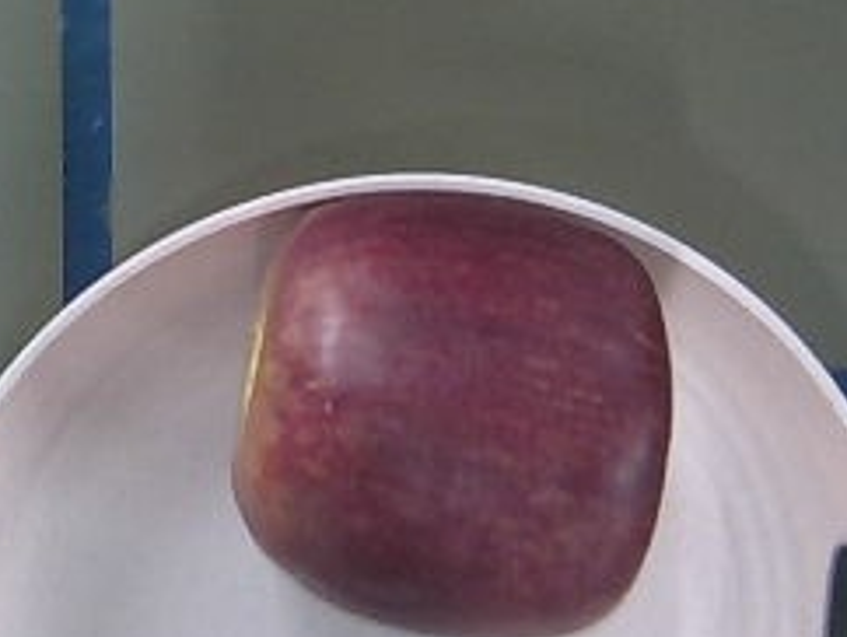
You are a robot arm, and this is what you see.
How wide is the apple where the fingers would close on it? Roughly 6.9 centimetres
